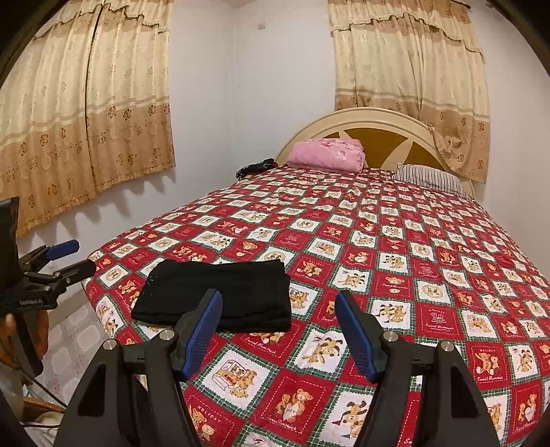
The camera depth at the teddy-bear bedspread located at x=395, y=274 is 42 cm.
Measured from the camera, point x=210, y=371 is 25 cm away.
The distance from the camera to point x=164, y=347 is 6 cm.
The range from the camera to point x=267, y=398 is 22 cm.
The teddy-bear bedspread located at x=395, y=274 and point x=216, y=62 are 233 cm apart.
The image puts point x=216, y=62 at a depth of 153 cm.
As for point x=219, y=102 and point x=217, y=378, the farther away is point x=219, y=102.
